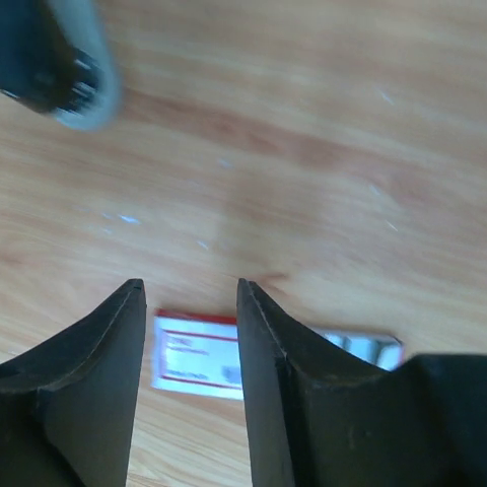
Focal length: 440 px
the small red-and-white cardboard staple box at [199, 365] depth value: 21 centimeters
left/right shift for the small red-and-white cardboard staple box at [199, 365]: 1 centimeter right
